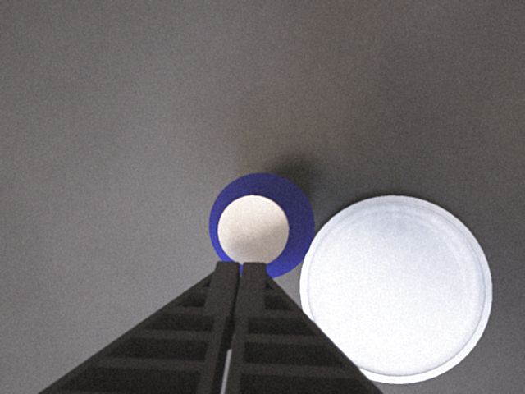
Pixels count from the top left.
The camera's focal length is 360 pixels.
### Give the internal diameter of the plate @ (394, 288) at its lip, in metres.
About 0.13 m

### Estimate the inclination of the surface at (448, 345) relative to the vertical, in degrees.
About 68 degrees

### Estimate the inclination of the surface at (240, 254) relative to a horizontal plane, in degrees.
About 0 degrees

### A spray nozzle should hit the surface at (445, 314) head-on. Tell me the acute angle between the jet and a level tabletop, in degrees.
About 90 degrees

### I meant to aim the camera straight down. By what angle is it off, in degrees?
About 5 degrees

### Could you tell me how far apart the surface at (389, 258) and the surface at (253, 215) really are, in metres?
About 0.16 m

